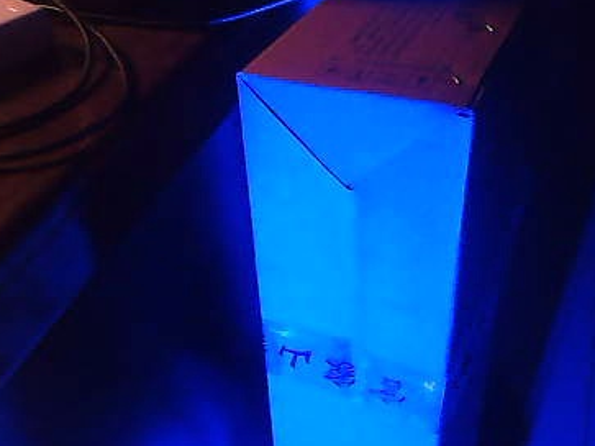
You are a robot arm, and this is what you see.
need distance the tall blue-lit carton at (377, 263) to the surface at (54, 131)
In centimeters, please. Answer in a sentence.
They're about 18.1 centimeters apart.
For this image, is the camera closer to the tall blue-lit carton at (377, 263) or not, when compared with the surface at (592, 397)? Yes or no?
yes
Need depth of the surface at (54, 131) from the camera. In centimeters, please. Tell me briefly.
Roughly 38.5 centimeters.
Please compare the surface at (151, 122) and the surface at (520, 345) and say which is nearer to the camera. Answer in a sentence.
The surface at (151, 122) is nearer.
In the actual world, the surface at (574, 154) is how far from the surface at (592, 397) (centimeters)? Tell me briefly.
roughly 74.8 centimeters
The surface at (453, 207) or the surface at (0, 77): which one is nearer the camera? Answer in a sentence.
The closer one is the surface at (453, 207).
